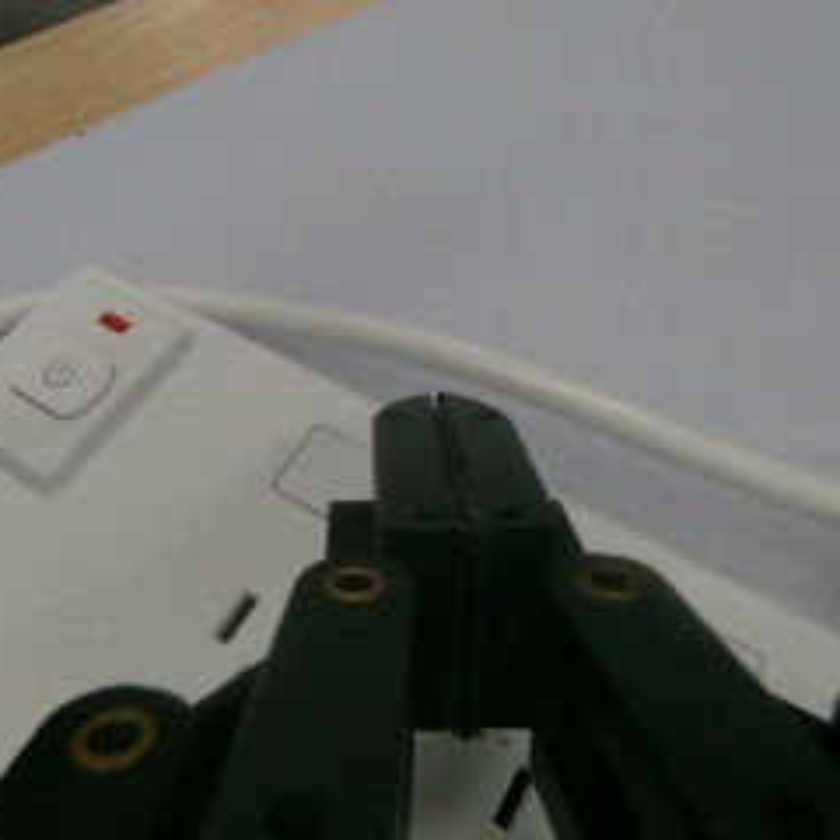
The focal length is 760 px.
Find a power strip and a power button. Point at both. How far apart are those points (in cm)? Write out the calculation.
Power strip: at (61, 551), depth ≈ 11.6 cm
Power button: at (61, 376), depth ≈ 13.1 cm
Difference in the image plane ≈ 2.8 cm
Depth difference = 13.1 - 11.6 = 1.5 cm
Straight-line distance = √(difference in the image plane² + depth difference²) = √(2.8² + 1.5²) = 3.2 cm
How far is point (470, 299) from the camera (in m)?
0.173
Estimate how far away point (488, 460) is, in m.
0.088
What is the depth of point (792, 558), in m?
0.137
